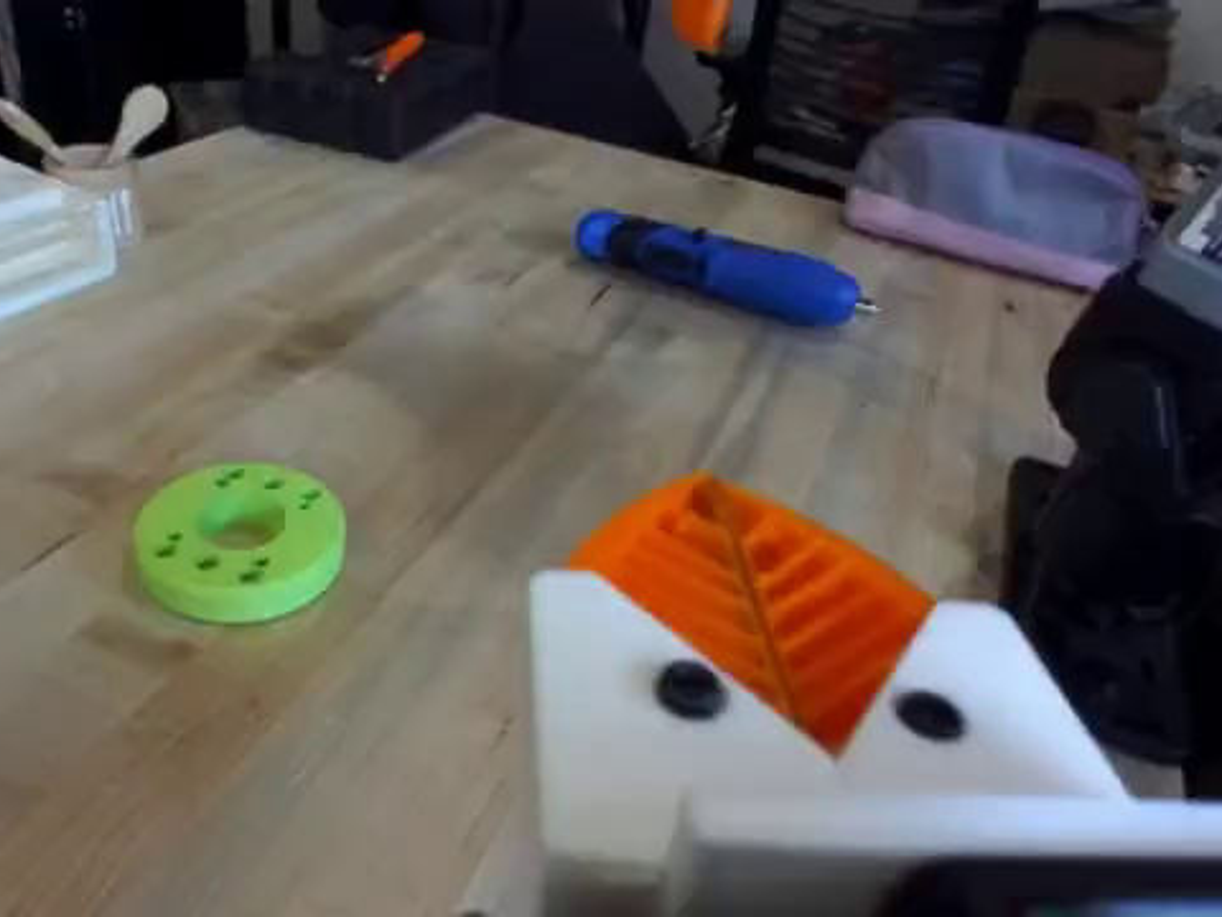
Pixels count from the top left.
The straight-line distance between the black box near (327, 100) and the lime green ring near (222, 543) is 56.6 cm.
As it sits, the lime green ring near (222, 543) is 2.2 cm tall.
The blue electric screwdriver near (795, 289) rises 3.6 cm from the tabletop.
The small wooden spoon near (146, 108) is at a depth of 62.2 cm.
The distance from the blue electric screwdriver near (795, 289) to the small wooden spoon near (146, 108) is 45.6 cm.
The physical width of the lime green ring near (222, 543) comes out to 8.7 cm.
